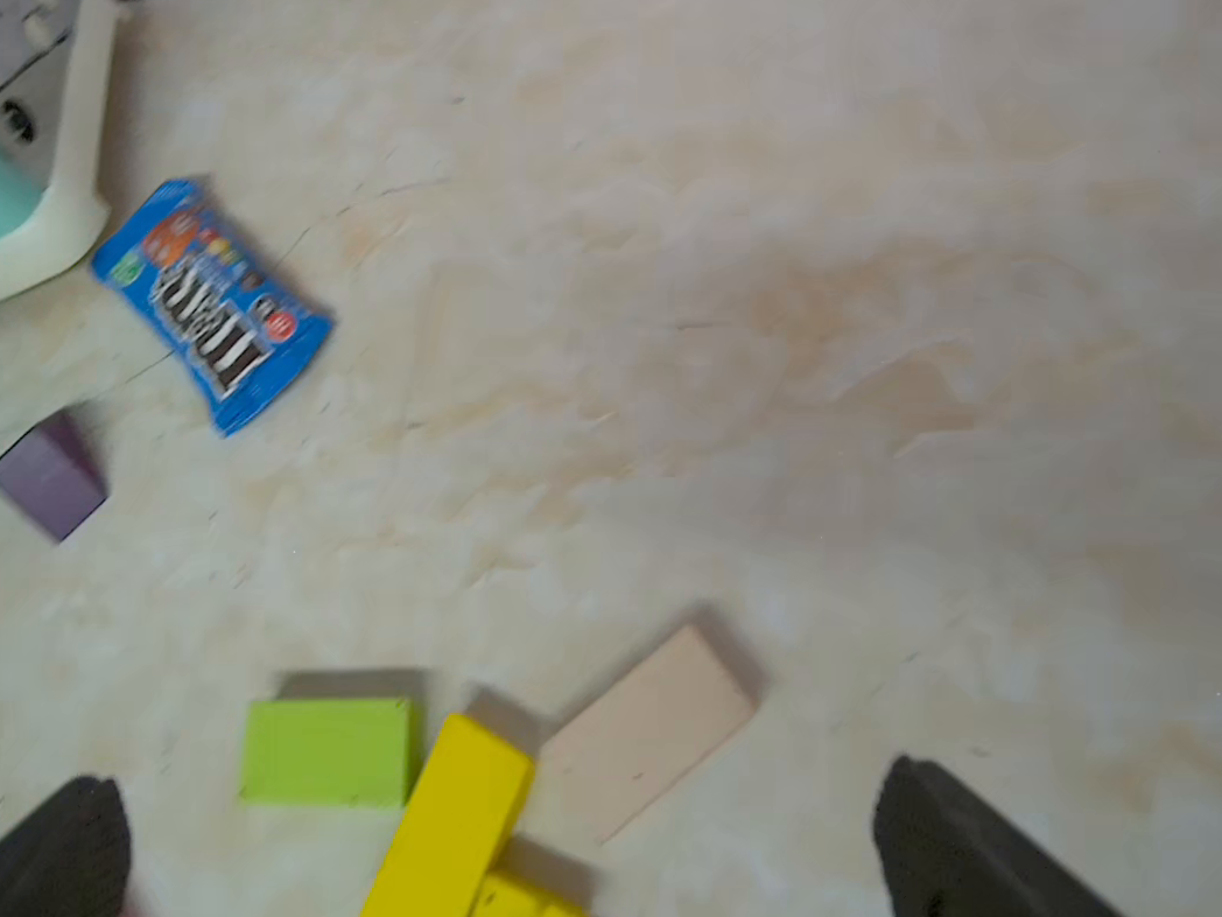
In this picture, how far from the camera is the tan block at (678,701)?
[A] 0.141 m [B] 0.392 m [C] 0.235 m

C

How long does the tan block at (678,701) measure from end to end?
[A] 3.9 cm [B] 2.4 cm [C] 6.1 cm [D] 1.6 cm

C

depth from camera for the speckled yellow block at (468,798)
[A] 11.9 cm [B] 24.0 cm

B

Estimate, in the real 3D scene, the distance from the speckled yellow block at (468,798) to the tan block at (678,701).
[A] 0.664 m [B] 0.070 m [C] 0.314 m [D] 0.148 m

B

